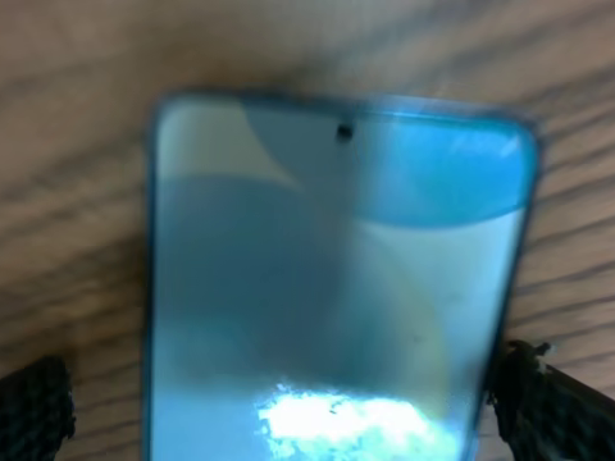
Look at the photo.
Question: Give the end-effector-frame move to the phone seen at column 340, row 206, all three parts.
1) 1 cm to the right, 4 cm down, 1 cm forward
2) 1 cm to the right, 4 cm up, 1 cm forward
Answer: 2

